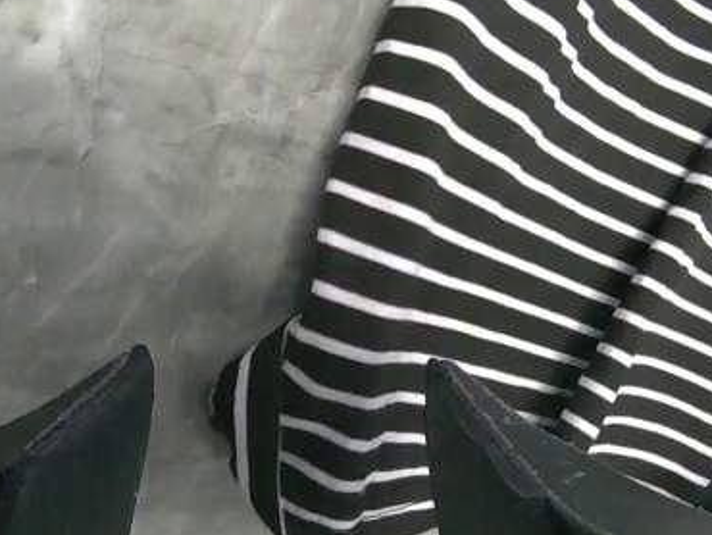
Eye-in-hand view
Q1. Depth-wise, the spot at (468, 260) or the spot at (137, 120): which comes first?
A1. spot at (137, 120)

Q2. Work out how far the spot at (45, 212) is from the camera's viewpoint. I need it in inches.
A2. 5.3

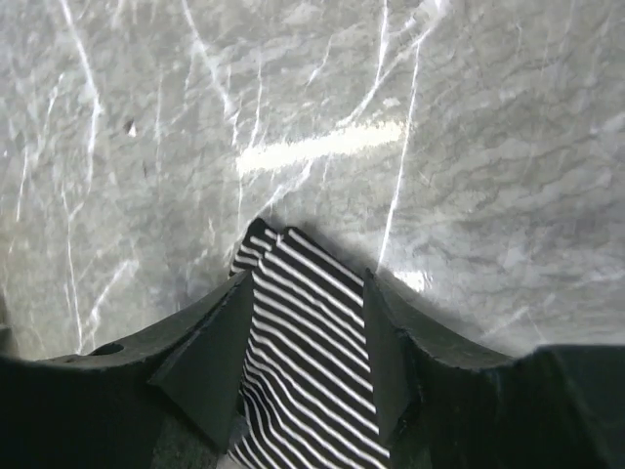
Q3. Depth-wise, the spot at (405, 357) or the spot at (46, 311): which comes first?
A3. spot at (405, 357)

Q4. Work out how far the spot at (122, 448) is from the camera's viewpoint. I need it in inches.
A4. 2.3

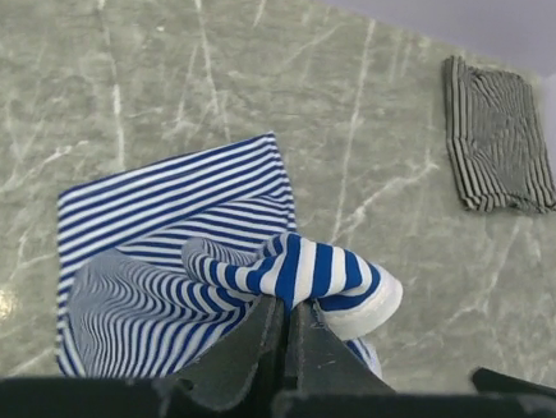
Q5. Depth-wise, the spot at (500, 178) or the spot at (536, 68): which comes first?
A5. spot at (500, 178)

Q6. Work out how far the spot at (150, 42) is from the camera's viewpoint. I need it in inches.
A6. 20.6

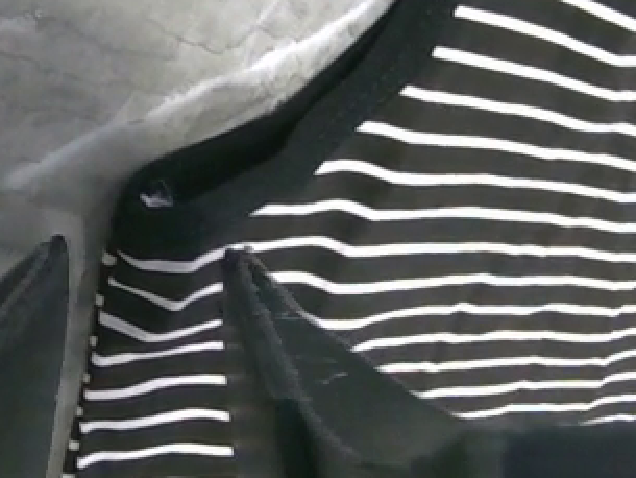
Q7. Depth-wise, the spot at (222, 243) or the spot at (65, 209): which comes first?
A7. spot at (65, 209)

Q8. Work out how far the spot at (553, 403) is from the camera's viewpoint. I need it in inches.
A8. 11.5

